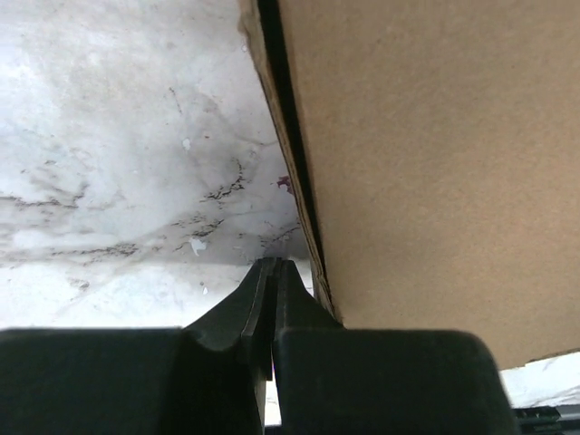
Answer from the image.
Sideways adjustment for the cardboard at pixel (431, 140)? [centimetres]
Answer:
4.6 cm right
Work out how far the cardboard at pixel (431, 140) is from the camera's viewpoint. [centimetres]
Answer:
10.1 cm
